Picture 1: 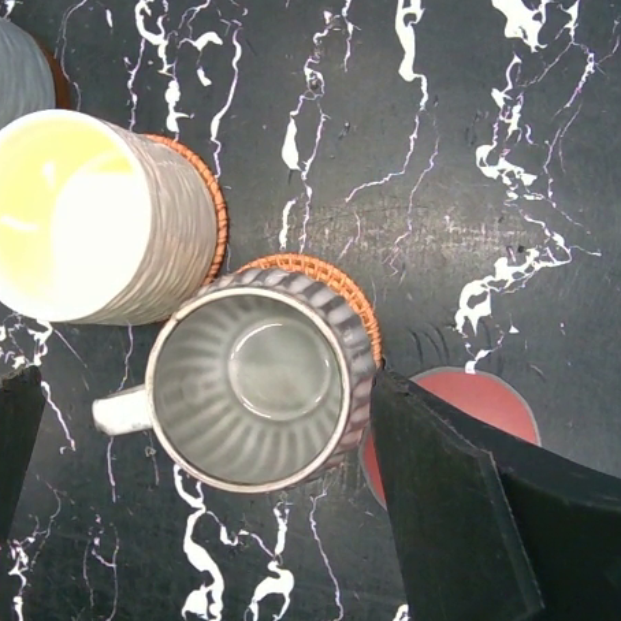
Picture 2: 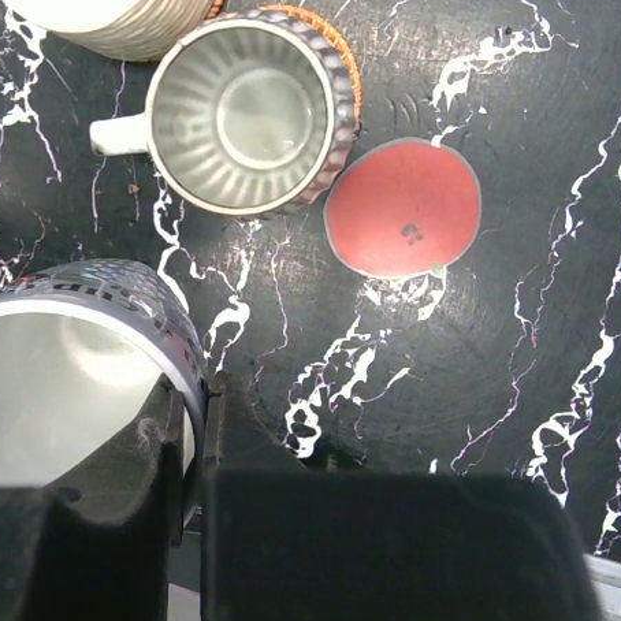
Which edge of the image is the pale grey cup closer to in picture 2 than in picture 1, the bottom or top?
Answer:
top
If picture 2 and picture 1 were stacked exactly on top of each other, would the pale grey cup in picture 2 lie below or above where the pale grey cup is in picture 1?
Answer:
above
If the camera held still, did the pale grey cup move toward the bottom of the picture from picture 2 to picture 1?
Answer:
yes
